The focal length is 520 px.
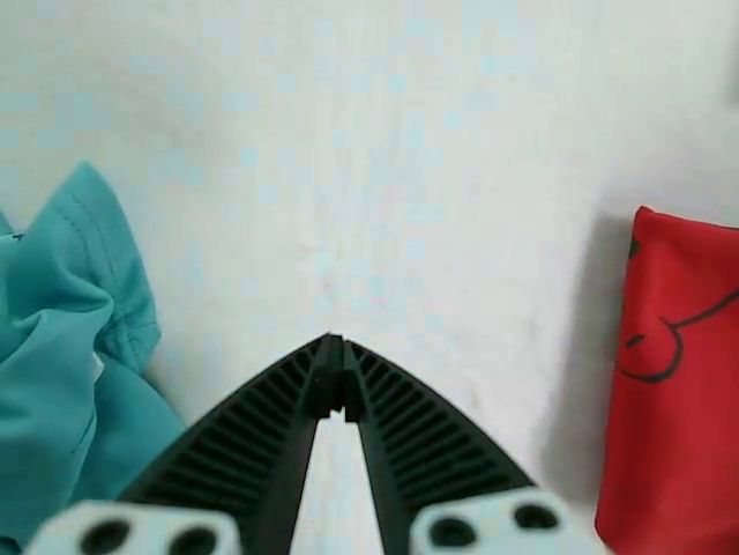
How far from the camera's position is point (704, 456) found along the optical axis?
0.19 m

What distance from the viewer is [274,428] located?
0.10 meters

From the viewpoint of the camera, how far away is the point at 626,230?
19.9cm

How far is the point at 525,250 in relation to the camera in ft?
0.66

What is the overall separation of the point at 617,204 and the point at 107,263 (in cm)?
19.0

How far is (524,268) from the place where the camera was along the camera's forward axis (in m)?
0.20

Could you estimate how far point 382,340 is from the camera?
0.21m

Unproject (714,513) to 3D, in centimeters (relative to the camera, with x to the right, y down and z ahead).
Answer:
(13.0, 8.9, 19.5)

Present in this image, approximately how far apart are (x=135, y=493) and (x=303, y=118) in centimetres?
14.4

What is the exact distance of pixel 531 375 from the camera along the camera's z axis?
0.21 m

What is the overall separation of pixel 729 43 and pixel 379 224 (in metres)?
0.14

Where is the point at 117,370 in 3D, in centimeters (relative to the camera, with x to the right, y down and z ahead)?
(-9.4, 3.5, 19.6)

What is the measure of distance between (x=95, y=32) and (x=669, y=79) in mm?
206

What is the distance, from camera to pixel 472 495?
0.267 ft

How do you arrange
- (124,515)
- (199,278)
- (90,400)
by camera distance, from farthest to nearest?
(199,278)
(90,400)
(124,515)

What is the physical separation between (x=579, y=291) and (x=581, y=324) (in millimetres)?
13

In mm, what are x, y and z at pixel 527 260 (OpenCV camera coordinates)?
(61, -6, 202)

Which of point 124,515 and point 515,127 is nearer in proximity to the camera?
point 124,515

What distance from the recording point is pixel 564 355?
8.27 inches

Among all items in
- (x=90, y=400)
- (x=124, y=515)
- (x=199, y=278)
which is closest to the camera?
(x=124, y=515)

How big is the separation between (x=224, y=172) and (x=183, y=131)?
0.068 feet

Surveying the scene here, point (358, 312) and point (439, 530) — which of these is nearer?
point (439, 530)

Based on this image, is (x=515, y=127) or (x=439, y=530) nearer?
(x=439, y=530)
